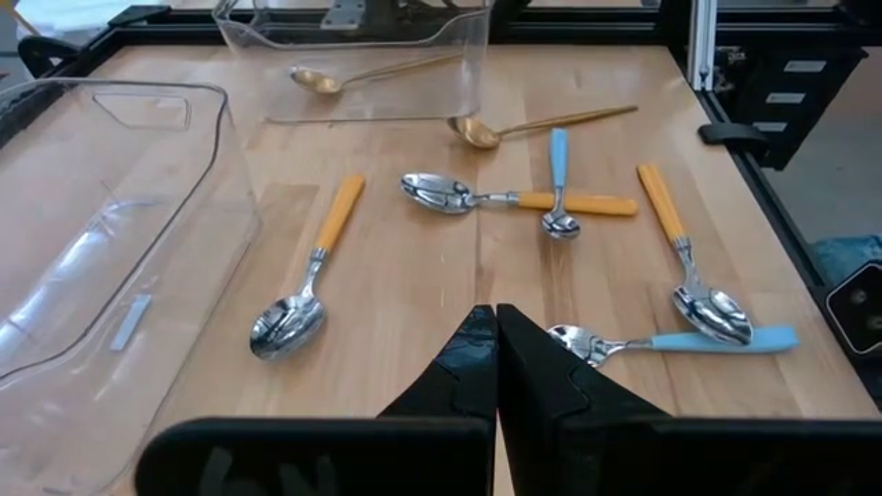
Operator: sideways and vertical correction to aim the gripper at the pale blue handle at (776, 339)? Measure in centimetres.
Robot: Right by 19.7 cm, down by 9.0 cm.
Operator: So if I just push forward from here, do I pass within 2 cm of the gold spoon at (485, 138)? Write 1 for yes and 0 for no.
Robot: 0
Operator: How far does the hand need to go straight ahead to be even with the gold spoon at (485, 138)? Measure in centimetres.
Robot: Roughly 33.6 cm.
